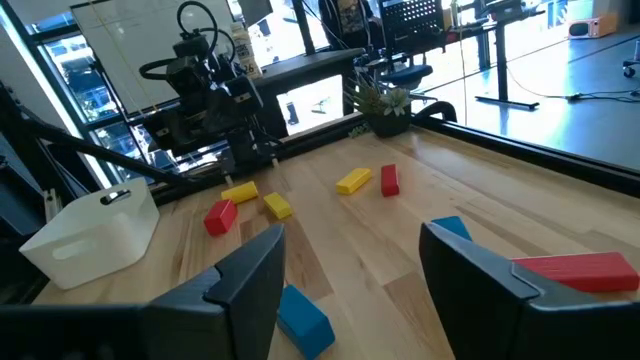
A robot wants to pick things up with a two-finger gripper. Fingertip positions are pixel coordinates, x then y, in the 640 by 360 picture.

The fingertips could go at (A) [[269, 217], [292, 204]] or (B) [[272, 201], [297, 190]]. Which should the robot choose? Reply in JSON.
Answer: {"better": "A", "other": "finger_hits_object"}

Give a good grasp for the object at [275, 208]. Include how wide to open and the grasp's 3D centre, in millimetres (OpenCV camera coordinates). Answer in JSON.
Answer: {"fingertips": [[258, 219], [298, 199]], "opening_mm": 71, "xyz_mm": [-75, 45, 519]}

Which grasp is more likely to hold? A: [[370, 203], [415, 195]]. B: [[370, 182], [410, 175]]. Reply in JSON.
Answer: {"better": "B", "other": "misses"}

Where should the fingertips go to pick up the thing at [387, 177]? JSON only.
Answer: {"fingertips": [[376, 184], [405, 179]]}

